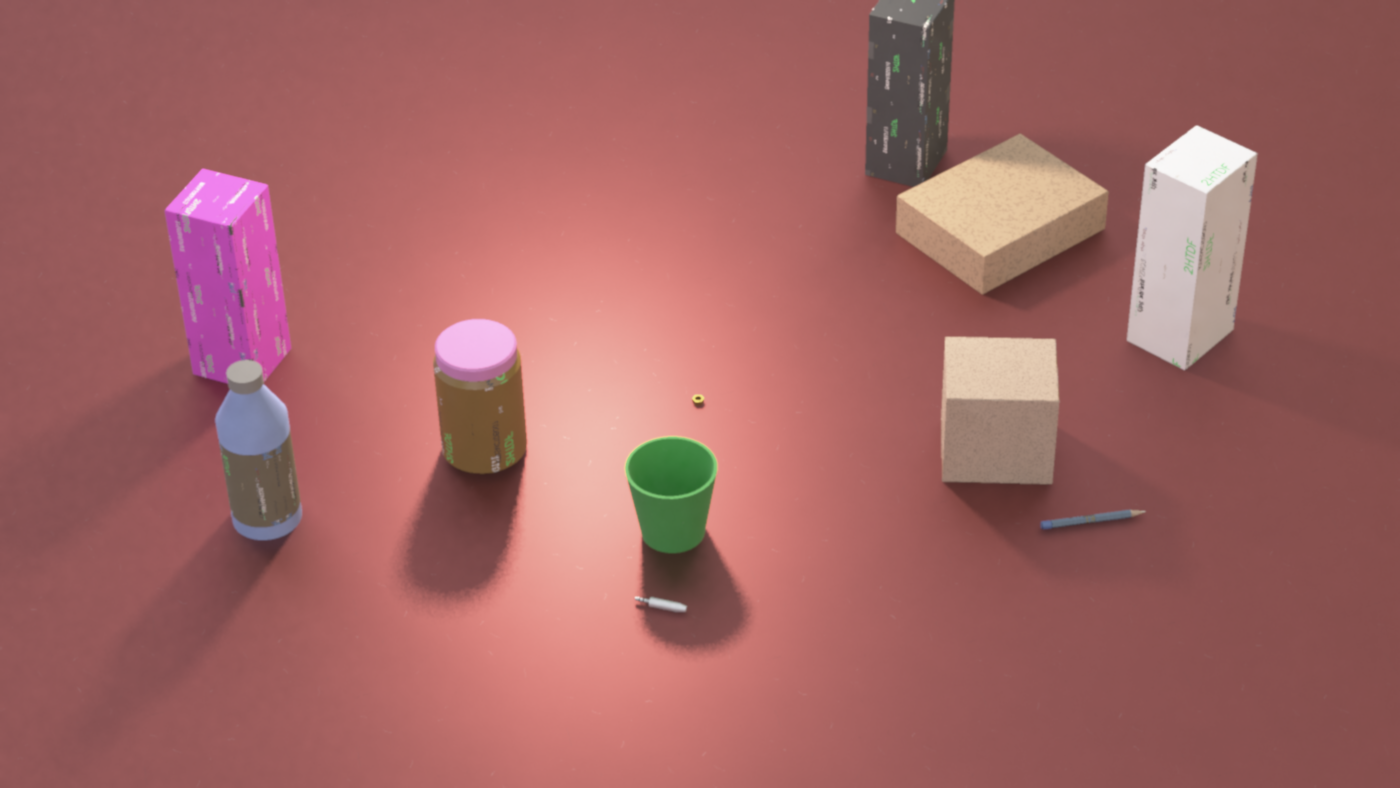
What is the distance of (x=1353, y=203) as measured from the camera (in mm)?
2848

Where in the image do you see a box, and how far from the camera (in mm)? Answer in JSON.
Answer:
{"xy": [999, 410], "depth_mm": 2488}

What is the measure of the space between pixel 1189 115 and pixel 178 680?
1234 millimetres

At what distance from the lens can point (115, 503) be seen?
8.346 feet

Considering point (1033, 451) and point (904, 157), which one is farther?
point (904, 157)

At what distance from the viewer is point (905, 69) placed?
2.793 m

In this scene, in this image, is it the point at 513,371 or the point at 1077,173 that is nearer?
the point at 513,371

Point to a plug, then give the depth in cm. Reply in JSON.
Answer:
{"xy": [663, 604], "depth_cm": 242.6}

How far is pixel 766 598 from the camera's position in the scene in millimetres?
2439

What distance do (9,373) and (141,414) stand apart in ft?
0.483

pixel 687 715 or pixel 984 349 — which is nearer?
pixel 687 715

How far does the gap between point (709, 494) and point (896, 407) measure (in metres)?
0.256

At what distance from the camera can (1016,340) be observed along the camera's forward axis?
8.335 ft

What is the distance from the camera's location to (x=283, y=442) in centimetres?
245.1

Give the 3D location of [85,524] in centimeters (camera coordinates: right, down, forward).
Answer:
(-54.5, 11.6, 252.4)

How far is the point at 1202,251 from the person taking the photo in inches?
101.17

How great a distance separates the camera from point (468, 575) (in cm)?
246.7

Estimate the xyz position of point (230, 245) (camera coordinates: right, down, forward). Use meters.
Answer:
(-0.420, -0.133, 2.545)

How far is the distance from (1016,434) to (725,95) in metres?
0.663
